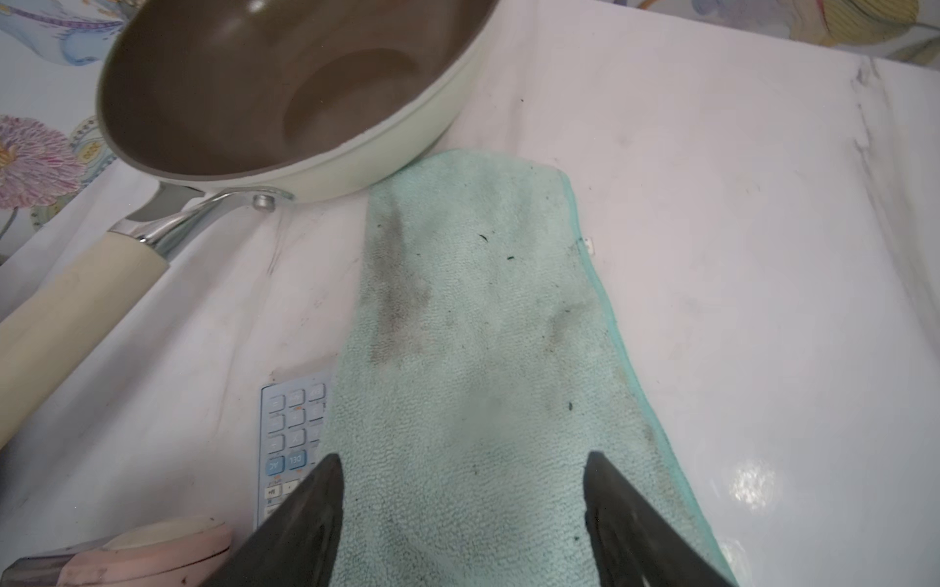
**Question:** Do we move right or left to line up with the cloth at (x=483, y=331)? Tell me briefly.
**Answer:** Right, as far as I can tell.

**Question:** Along the gripper's pointing direction, how far is the fingertip plane from the cloth at (x=483, y=331)? Answer in mm. Roughly is fine. Tell me briefly.
**Answer:** Roughly 112 millimeters ahead of the tips.

**Question:** Relative to my gripper, is the pale blue calculator at (x=292, y=436) on the left or the right? Answer in a sentence.
**Answer:** It's left for the pale blue calculator at (x=292, y=436).

**Question:** gripper pushed 37 millimeters where it points... still short of the pale blue calculator at (x=292, y=436)? (yes/no)
**Answer:** yes

